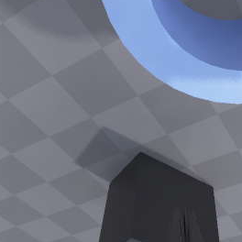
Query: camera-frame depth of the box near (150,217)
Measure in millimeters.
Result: Estimated at 193 mm.
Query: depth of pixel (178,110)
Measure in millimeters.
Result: Estimated at 199 mm.
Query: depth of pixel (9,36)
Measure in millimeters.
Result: Estimated at 181 mm.
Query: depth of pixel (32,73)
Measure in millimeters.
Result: Estimated at 195 mm.
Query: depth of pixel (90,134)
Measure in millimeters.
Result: Estimated at 222 mm.
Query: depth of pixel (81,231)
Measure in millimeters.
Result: Estimated at 310 mm.
